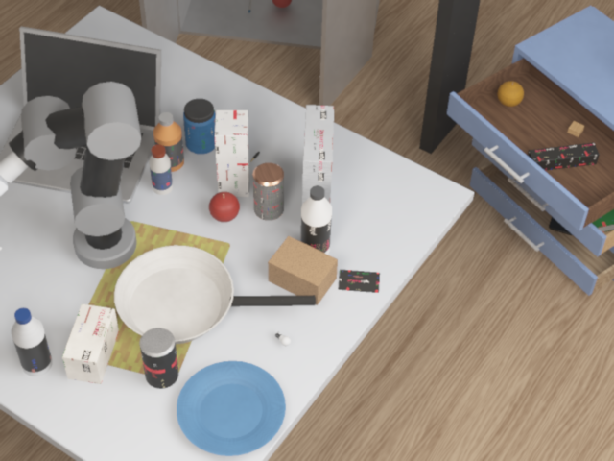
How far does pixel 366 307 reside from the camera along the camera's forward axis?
239.8 cm

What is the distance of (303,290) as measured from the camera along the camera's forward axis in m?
2.39

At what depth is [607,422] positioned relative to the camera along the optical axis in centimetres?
299.5

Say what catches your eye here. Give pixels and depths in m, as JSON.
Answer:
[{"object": "can", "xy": [269, 191], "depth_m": 2.460}, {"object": "box", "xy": [302, 269], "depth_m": 2.372}]

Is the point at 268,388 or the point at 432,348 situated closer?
the point at 268,388

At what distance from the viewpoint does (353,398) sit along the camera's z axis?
9.929 ft

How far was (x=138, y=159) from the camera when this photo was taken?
2.63 meters

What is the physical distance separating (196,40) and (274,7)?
1.001 ft

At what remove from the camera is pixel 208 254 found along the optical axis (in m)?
2.42

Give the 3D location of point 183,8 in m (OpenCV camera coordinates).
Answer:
(-0.411, -0.740, 3.892)

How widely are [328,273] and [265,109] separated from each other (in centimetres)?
55.3

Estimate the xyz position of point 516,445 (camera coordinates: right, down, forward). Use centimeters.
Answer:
(52.9, 54.2, 294.8)

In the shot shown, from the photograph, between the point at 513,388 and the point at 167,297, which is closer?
the point at 167,297

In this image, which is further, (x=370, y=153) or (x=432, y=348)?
(x=432, y=348)

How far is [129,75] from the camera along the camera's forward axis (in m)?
2.63

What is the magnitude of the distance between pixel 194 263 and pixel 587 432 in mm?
1178

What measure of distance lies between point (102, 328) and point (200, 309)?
22.1 centimetres

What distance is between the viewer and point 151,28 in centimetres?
352.4
